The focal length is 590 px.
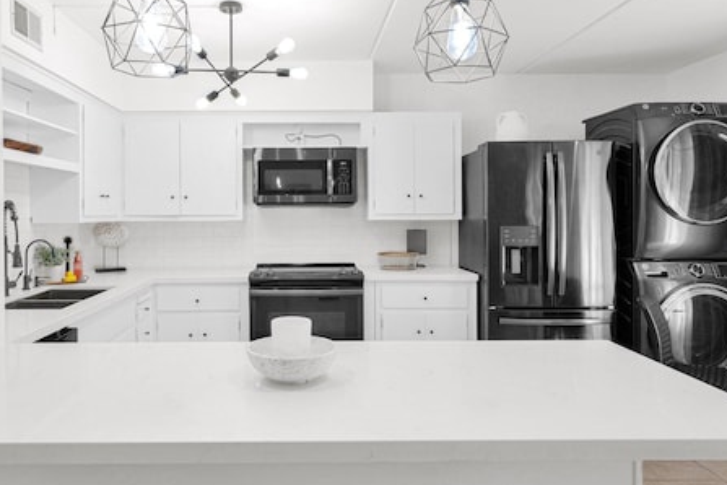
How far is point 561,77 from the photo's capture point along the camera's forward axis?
4880mm

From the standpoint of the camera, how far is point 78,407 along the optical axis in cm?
114

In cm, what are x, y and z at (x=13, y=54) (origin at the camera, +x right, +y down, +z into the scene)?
(-161, -87, 252)

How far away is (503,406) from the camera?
48.5 inches

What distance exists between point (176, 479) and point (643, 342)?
11.1ft

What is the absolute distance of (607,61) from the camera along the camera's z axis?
4516mm

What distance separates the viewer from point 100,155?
12.0 ft

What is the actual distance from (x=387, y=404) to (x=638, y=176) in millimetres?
3228

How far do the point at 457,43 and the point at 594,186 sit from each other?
2634mm

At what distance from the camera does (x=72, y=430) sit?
102 cm

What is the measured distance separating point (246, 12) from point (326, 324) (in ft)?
6.80

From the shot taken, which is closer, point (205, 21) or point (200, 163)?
point (205, 21)

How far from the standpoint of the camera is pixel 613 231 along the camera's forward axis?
3.95m

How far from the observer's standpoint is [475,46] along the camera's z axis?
1.60 m

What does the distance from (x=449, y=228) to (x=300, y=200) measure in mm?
1282

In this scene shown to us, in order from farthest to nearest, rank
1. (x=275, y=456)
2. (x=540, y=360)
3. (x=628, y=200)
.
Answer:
(x=628, y=200)
(x=540, y=360)
(x=275, y=456)

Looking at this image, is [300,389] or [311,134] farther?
[311,134]

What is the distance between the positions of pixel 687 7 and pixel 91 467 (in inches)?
144

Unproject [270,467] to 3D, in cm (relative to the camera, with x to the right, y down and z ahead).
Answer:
(-20, 48, 127)

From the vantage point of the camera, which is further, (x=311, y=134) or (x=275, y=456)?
(x=311, y=134)

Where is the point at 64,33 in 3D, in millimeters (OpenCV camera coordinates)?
(-1665, -1162, 3065)

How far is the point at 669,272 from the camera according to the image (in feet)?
12.8

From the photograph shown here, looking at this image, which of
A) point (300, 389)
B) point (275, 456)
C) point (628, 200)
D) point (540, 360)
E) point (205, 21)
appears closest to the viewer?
point (275, 456)
